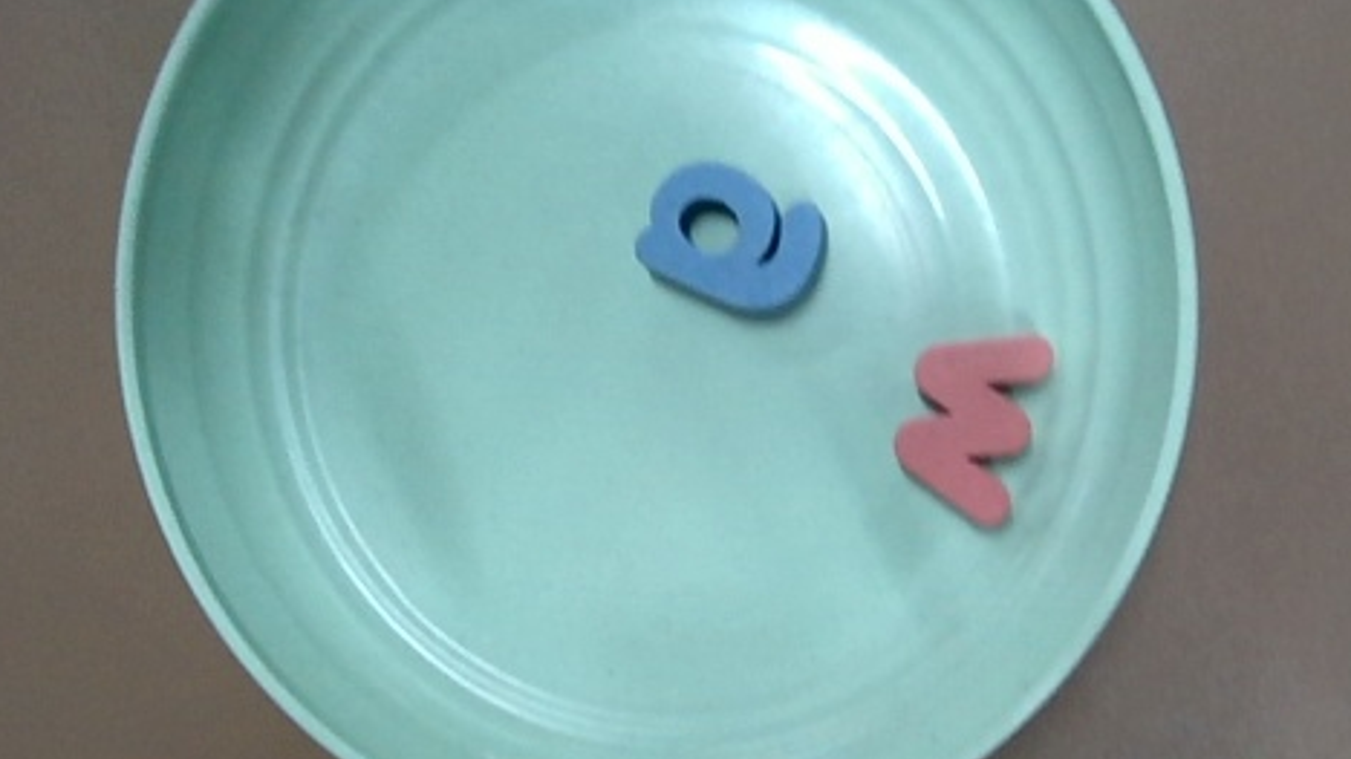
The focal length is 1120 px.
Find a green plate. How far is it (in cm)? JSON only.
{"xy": [243, 558], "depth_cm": 22.1}
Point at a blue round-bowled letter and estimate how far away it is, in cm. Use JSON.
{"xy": [734, 243], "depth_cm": 21.2}
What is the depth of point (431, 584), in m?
0.231
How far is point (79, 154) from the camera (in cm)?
23.8
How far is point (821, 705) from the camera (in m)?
0.221
